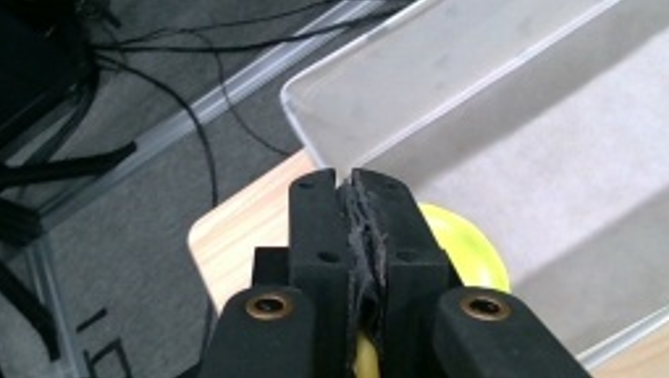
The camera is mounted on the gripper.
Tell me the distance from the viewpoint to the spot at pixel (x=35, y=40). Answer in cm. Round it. Its depth is about 145 cm.
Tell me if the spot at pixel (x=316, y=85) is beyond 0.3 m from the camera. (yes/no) Yes.
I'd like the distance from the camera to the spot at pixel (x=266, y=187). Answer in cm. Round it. 64 cm.
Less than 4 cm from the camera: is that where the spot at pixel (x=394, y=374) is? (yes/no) No.
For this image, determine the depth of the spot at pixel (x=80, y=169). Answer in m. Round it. It's 1.46 m away.
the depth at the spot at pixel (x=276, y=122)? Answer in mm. It's about 1425 mm away.
